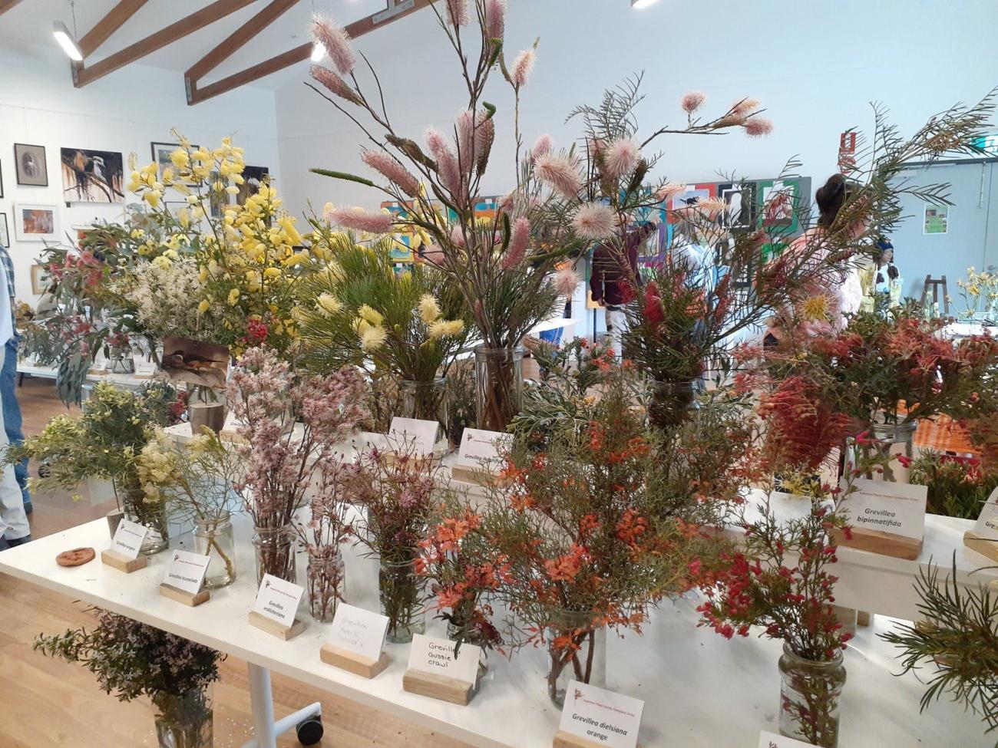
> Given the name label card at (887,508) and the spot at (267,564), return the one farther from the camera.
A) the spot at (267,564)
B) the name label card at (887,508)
A
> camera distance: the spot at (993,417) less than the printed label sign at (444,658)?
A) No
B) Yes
B
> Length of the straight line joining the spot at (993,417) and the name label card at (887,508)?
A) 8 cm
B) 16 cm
B
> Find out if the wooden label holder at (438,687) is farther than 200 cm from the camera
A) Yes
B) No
B
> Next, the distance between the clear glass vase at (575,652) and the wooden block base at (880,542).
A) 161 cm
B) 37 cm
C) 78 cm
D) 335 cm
B
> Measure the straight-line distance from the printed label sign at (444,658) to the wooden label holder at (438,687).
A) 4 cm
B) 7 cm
A
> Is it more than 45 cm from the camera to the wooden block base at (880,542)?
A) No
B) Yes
B
